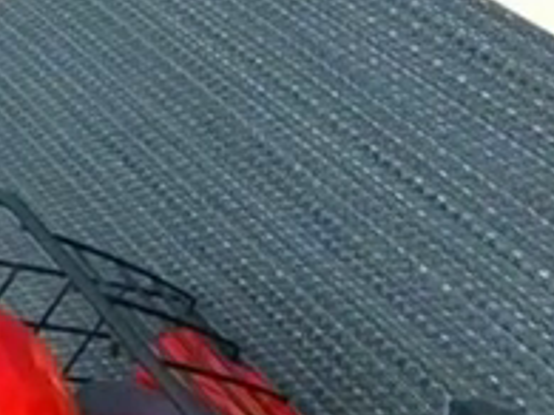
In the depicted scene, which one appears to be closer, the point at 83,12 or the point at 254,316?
the point at 254,316

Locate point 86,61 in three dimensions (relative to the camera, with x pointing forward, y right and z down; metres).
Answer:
(0.433, -0.090, -0.070)

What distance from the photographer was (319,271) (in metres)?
0.364

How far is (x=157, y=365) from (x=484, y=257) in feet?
0.447

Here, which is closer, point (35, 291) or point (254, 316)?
point (254, 316)

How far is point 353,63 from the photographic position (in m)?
0.369

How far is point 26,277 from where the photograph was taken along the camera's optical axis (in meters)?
0.436

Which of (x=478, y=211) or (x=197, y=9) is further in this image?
(x=197, y=9)

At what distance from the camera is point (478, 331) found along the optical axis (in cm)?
33.4

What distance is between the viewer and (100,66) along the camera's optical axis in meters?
0.429

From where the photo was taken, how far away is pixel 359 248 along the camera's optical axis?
0.358m

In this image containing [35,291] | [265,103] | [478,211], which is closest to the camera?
[478,211]

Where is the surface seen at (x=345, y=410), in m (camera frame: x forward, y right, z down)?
(0.351, 0.024, 0.076)

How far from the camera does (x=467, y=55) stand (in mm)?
349

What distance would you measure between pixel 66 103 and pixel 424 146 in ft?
0.575

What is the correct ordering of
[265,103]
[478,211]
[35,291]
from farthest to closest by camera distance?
[35,291]
[265,103]
[478,211]

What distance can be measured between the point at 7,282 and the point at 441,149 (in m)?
0.218

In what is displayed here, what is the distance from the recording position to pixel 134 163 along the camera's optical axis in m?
0.413

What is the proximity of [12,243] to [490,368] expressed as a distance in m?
0.233

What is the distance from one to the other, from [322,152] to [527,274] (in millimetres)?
88

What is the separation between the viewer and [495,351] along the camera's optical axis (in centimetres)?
33.0

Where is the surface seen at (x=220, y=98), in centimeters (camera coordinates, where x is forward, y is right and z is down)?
(39.5, -2.5, -4.6)

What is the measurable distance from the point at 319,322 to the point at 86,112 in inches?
6.04
